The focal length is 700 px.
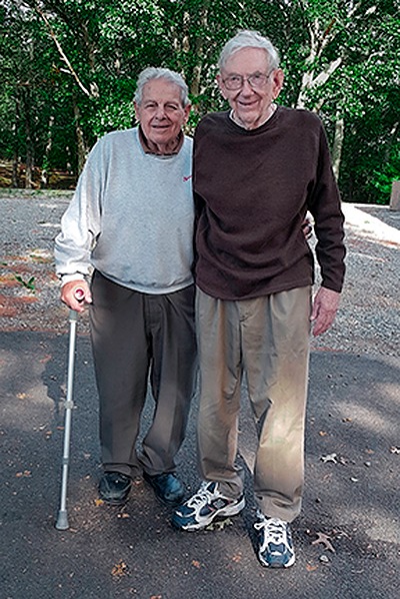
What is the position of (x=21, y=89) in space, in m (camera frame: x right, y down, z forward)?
(-6.44, -7.60, 25.44)

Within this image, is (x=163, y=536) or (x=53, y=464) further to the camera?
(x=53, y=464)

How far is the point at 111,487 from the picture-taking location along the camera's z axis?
3.15 meters

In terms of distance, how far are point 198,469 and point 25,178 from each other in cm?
2658

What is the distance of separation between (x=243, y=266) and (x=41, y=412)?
1.98 metres

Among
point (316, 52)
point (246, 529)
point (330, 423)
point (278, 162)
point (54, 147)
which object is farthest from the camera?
point (54, 147)

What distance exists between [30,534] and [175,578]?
2.13ft

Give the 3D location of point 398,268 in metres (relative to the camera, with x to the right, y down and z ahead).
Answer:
(2.66, -0.42, 9.45)

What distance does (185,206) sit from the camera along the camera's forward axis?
9.13 ft

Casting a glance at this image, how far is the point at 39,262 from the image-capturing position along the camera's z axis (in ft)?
27.6

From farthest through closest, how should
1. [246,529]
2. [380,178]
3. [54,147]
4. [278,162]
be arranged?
1. [54,147]
2. [380,178]
3. [246,529]
4. [278,162]

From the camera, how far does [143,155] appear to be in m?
2.79

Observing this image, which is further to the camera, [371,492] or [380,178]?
[380,178]

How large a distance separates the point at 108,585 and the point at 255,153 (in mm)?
1669

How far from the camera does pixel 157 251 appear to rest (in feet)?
9.21

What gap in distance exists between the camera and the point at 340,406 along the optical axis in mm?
4406

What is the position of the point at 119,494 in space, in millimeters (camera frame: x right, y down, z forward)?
(-359, 871, 3139)

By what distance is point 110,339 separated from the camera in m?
3.01

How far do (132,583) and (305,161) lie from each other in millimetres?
1676

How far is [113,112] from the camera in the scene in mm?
16984

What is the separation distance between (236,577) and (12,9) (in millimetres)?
21351

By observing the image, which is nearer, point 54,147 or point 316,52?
point 316,52

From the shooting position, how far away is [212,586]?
2.63 m
